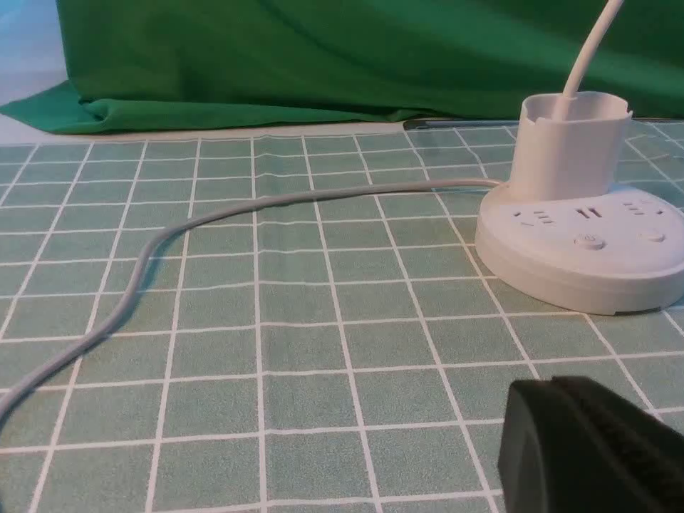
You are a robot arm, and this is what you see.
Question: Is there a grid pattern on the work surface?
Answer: Yes, pale lines form a grid across the surface.

Question: Let me check the distance from the green cloth at 206,385 to pixel 229,67. (Unit: millimeters) Number only.
Answer: 388

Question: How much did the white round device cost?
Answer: Can't tell from the photo.

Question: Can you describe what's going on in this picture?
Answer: A white round device with a cup-shaped holder sits on the right side of a green surface marked with pale grid lines. A grey cable runs from it across the surface toward the lower left, and green fabric hangs in the background. Part of a dark object, probably the gripper, shows at the lower right.

